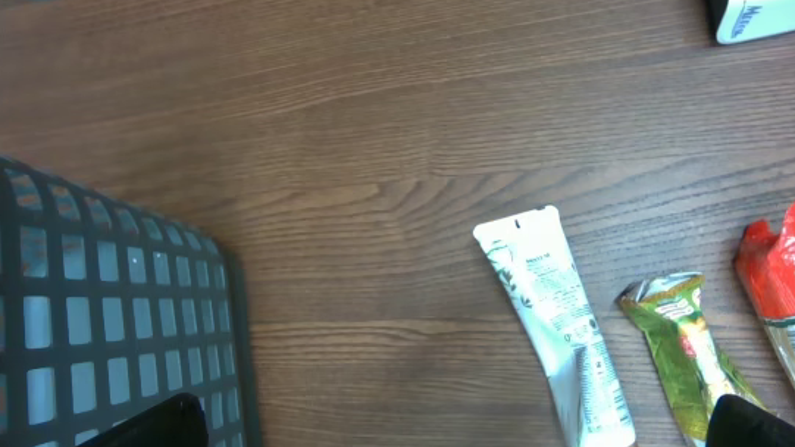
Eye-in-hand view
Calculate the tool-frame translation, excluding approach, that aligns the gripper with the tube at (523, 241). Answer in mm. Right by 59mm, down by 84mm
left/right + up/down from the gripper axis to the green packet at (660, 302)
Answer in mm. Right by 146mm, down by 103mm
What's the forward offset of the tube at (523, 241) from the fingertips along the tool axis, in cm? Approximately 26.7cm
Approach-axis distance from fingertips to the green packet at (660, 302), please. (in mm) Approximately 209mm
